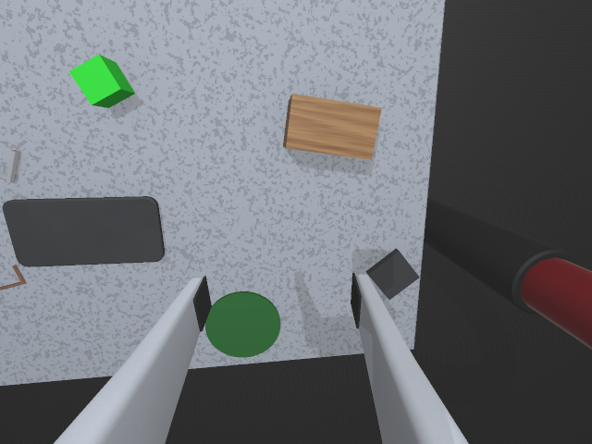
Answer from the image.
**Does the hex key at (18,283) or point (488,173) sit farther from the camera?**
Point (488,173).

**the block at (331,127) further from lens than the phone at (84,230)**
No.

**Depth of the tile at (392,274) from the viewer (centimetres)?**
36.7 cm.

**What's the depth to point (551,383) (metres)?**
1.552 m.

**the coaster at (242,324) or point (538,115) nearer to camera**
The coaster at (242,324).

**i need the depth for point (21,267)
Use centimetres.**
33.5 cm.

